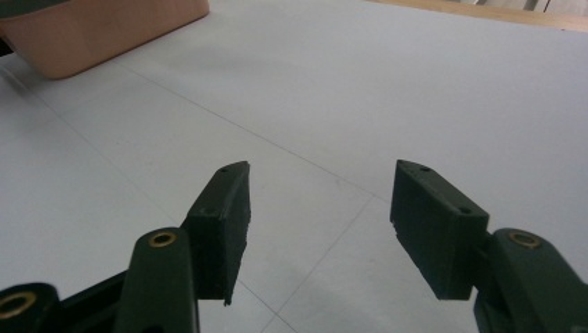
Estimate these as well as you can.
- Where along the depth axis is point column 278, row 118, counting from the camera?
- 261 mm, roughly.
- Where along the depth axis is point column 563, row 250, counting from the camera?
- 155 mm, roughly.
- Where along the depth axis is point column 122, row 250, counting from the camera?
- 186 mm, roughly.
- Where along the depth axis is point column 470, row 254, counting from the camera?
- 71 mm, roughly.
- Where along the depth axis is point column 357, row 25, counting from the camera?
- 375 mm, roughly.
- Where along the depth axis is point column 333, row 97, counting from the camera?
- 274 mm, roughly.
